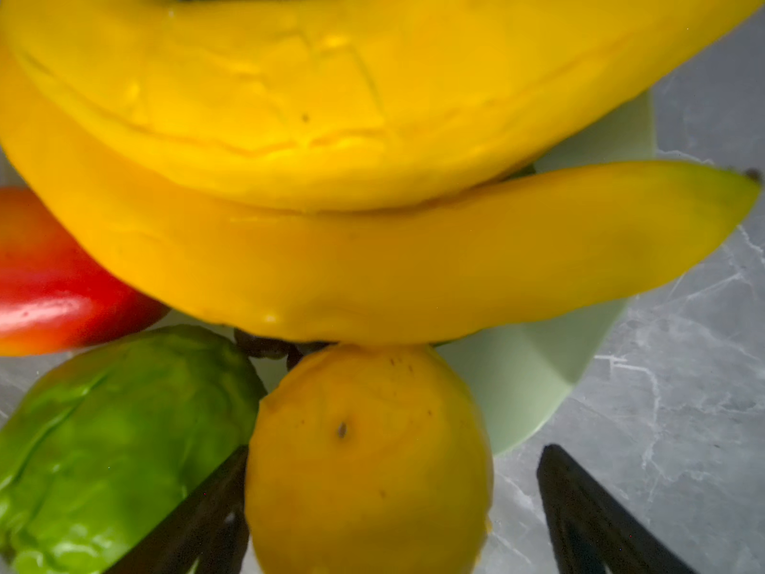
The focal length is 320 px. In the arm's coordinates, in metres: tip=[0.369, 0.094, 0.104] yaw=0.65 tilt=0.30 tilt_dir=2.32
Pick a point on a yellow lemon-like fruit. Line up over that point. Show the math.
Yellow lemon-like fruit: at (368, 457)
Spot straight below the gripper: (406, 464)
Error right in the picture ≈ -0.008 m
Error up in the picture ≈ 0.017 m
Picture right, in the arm's axes = (cos(yaw), sin(yaw)) = (cos(0.65), sin(0.65)) = (0.796, 0.605)
Picture up, in the arm's axes = (-sin(yaw), cos(yaw)) = (-0.605, 0.796)
Move = error right * picture right + error up * picture up = -0.008 * (0.796, 0.605) + 0.017 * (-0.605, 0.796) = (-0.017, 0.009) m
Target = tip + move = (0.369, 0.094) + (-0.017, 0.009) = (0.352, 0.103) m
Length of the move = sqrt((-0.017)^2 + 0.009^2) = 0.019 m
Lined up before the move (within 0.02 m)? 0.019 < 0.02, so yes
